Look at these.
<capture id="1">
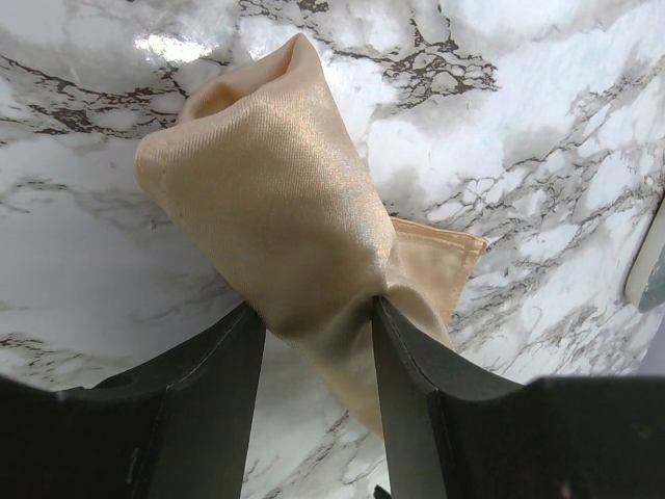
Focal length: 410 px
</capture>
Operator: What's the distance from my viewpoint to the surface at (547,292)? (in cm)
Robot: 30.9 centimetres or so.
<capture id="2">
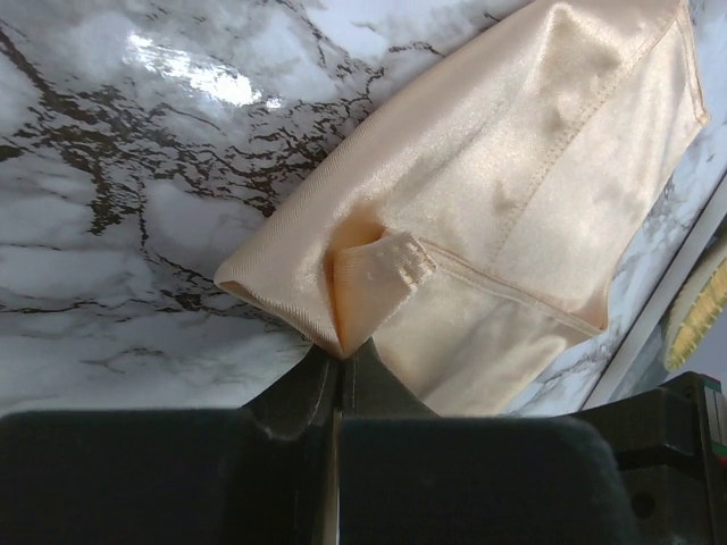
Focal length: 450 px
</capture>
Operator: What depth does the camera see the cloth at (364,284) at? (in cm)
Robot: 13.1 centimetres or so.
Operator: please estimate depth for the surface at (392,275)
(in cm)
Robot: The camera is 13.0 centimetres from the surface at (392,275).
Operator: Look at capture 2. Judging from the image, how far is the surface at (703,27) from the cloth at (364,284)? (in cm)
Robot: roughly 26.6 centimetres
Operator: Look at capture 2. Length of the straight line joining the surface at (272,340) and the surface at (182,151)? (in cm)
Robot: 6.8 centimetres
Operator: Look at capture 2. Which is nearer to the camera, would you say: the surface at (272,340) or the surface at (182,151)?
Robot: It's the surface at (182,151).
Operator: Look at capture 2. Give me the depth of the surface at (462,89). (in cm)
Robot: The surface at (462,89) sits about 14.1 centimetres away.
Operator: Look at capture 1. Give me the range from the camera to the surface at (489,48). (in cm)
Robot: 17.4 centimetres, roughly.
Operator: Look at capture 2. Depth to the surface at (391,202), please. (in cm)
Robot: 14.7 centimetres.
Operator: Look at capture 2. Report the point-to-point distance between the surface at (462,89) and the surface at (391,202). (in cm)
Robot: It's about 4.2 centimetres.
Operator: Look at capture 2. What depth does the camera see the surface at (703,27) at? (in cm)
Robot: About 24.8 centimetres.
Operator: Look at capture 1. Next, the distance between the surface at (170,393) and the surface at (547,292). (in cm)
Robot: Approximately 30.7 centimetres.
